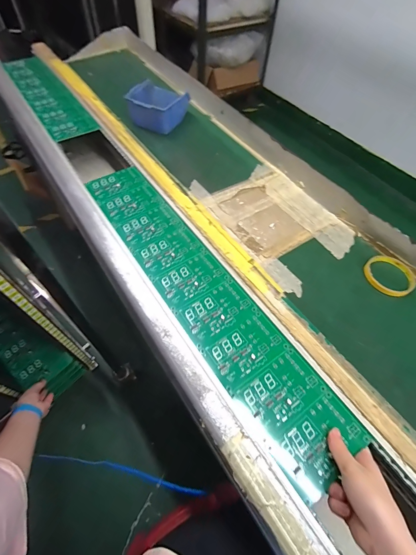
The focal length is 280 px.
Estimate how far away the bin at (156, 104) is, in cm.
75.5
